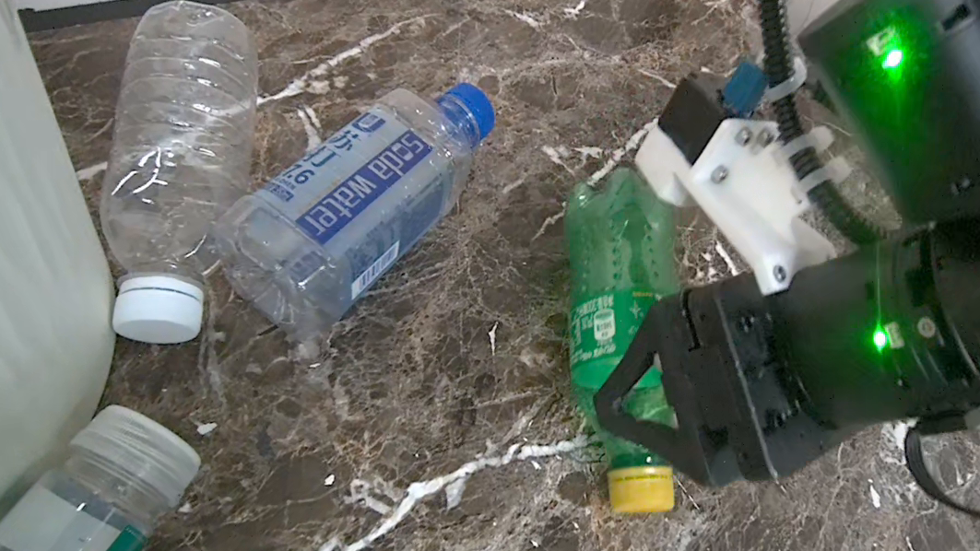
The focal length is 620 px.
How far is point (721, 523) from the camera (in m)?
0.32
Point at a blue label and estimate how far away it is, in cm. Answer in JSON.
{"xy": [354, 194], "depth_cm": 28.4}
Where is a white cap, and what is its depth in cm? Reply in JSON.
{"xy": [157, 313], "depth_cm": 25.9}
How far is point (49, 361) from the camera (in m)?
0.21
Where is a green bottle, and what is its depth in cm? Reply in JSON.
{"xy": [618, 221], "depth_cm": 33.2}
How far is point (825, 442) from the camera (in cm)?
22.0
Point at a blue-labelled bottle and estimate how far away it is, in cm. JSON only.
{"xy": [311, 240], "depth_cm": 26.5}
